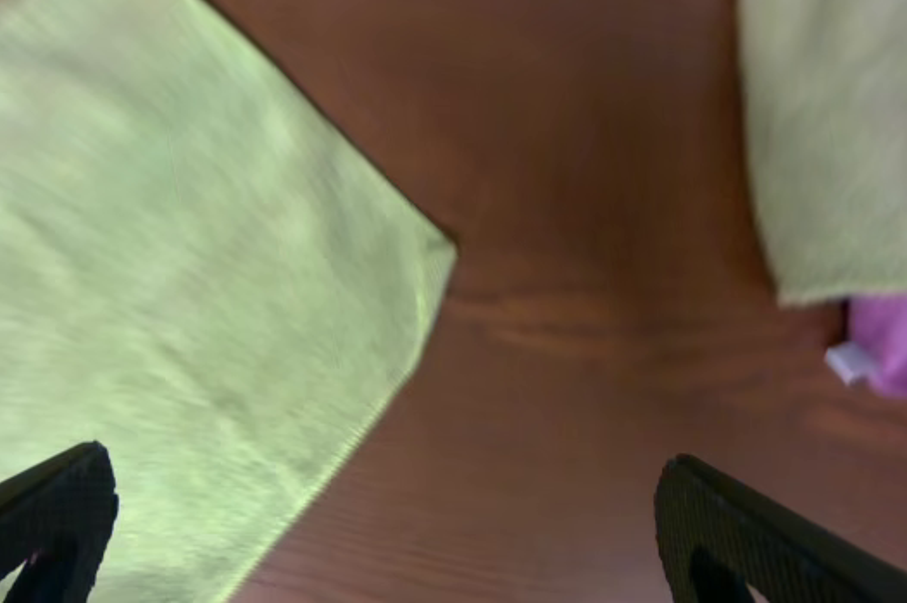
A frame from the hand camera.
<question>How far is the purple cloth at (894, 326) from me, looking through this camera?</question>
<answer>around 348 mm</answer>
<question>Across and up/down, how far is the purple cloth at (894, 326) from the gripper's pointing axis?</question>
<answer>right 320 mm / down 94 mm</answer>
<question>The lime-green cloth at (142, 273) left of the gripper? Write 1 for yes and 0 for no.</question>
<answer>1</answer>
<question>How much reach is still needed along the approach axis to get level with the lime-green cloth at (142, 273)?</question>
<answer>around 203 mm</answer>
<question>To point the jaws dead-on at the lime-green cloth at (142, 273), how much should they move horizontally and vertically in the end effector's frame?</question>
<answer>left 129 mm / down 45 mm</answer>
